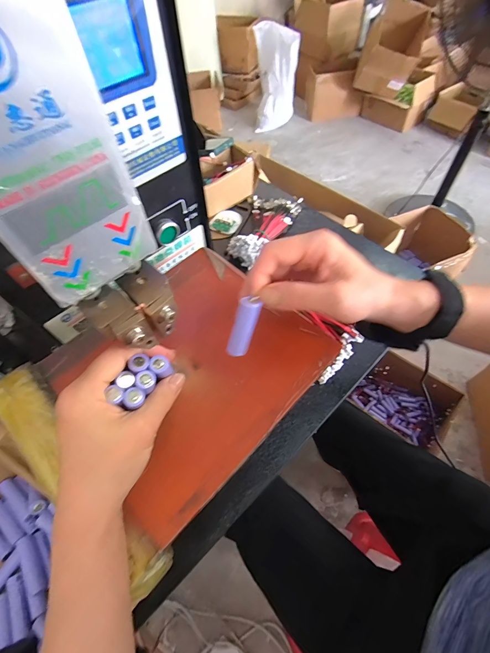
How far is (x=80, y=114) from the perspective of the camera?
0.423 feet

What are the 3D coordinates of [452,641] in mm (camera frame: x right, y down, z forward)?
(224, 340, 333)

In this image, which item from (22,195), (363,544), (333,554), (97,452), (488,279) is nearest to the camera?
(22,195)

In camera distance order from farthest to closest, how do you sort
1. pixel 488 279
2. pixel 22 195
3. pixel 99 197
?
1. pixel 488 279
2. pixel 99 197
3. pixel 22 195

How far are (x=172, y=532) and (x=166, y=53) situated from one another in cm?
36.6

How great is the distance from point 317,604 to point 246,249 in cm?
51.5

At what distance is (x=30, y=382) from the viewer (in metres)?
0.274

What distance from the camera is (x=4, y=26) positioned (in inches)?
3.96

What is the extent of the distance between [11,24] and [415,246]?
177.9 cm

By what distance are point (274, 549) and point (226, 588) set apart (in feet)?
1.991

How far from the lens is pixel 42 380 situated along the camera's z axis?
0.280 meters

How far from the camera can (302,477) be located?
3.435 feet

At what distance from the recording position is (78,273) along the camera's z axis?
0.569ft

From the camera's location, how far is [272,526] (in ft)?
1.551

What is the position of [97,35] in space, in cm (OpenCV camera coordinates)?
(-10.3, -20.3, 21.6)

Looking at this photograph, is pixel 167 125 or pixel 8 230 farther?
pixel 167 125

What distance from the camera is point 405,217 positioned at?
4.821 ft

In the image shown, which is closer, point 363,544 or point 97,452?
point 97,452

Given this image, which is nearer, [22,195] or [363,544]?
[22,195]

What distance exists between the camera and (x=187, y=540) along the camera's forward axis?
29.9 centimetres

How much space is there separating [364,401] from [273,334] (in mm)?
880

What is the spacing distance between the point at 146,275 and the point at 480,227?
81.04 inches

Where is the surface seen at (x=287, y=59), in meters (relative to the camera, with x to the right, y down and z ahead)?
(0.299, -1.889, 2.189)
